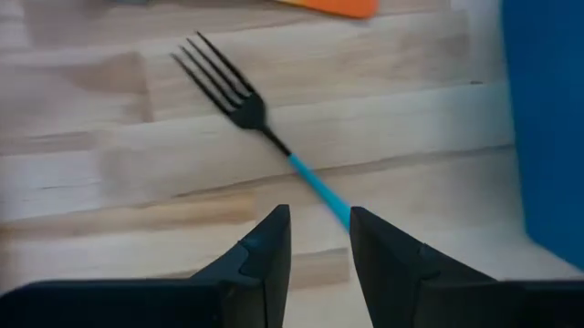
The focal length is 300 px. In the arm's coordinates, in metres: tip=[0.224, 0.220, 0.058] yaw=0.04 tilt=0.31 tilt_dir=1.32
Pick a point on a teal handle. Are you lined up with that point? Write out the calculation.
Teal handle: pixel (339, 206)
Going straight down, the gripper lands at: (302, 193)
Error right in the picture ≈ 0.023 m
Error up in the picture ≈ -0.008 m
Picture right, in the arm's axes = (cos(yaw), sin(yaw)) = (cos(0.04), sin(0.04)) = (0.999, 0.040)
Picture up, in the arm's axes = (-sin(yaw), cos(yaw)) = (-0.040, 0.999)
Move = error right × picture right + error up × picture up = 0.023 × (0.999, 0.040) + (-0.008) × (-0.040, 0.999) = (0.023, -0.007) m
Target = tip + move = (0.224, 0.220) + (0.023, -0.007) = (0.247, 0.213) m
Distance to move = √(0.023² + (-0.007)²) = 0.024 m
Lined up (within 0.02 m)? 0.024 ≥ 0.02, so no
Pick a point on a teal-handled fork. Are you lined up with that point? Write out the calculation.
Teal-handled fork: pixel (225, 87)
Going straight down, the gripper lands at: (302, 193)
Error right in the picture ≈ -0.044 m
Error up in the picture ≈ 0.061 m
Picture right, in the arm's axes = (cos(yaw), sin(yaw)) = (cos(0.04), sin(0.04)) = (0.999, 0.040)
Picture up, in the arm's axes = (-sin(yaw), cos(yaw)) = (-0.040, 0.999)
Move = error right × picture right + error up × picture up = -0.044 × (0.999, 0.040) + 0.061 × (-0.040, 0.999) = (-0.046, 0.059) m
Target = tip + move = (0.224, 0.220) + (-0.046, 0.059) = (0.178, 0.279) m
Distance to move = √((-0.046)² + 0.059²) = 0.075 m
Lined up (within 0.02 m)? 0.075 ≥ 0.02, so no
